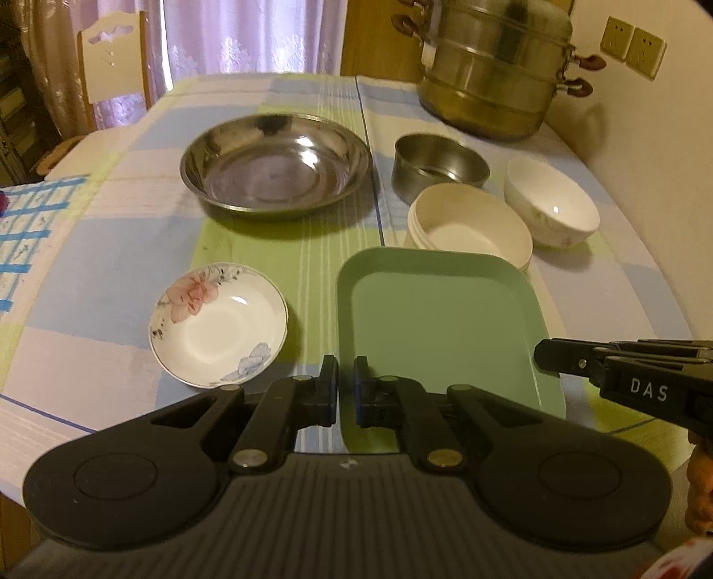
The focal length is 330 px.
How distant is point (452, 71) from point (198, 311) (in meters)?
0.50

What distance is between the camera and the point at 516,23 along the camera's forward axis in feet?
1.08

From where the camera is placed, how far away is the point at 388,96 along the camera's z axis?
575mm

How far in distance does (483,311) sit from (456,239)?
0.15m

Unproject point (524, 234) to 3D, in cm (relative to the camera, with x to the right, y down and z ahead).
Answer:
(16.6, -4.5, 28.0)

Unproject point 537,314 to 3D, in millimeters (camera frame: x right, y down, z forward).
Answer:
(127, 21, 196)

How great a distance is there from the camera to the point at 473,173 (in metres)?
0.38

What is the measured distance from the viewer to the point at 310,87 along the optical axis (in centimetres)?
56.9

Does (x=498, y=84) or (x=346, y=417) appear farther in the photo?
(x=498, y=84)

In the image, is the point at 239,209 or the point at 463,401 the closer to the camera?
the point at 463,401

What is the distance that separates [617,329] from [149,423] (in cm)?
41.4

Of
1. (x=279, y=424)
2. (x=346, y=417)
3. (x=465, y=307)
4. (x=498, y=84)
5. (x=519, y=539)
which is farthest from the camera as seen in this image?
(x=498, y=84)

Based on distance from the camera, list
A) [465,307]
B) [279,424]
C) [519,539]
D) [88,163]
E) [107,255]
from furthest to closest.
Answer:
1. [88,163]
2. [107,255]
3. [465,307]
4. [279,424]
5. [519,539]

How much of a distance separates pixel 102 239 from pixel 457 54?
1.810ft

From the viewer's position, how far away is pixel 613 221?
417 millimetres

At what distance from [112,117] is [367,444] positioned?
2053mm

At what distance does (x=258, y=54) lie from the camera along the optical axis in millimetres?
1272

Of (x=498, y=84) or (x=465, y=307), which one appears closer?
(x=465, y=307)

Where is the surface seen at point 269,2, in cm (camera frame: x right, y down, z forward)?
(-35.2, -126.2, 106.2)

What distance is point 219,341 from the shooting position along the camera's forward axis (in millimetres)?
234

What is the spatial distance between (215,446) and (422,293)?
6.42 inches

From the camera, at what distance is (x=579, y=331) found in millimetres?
275

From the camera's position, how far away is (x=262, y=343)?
23.2 centimetres
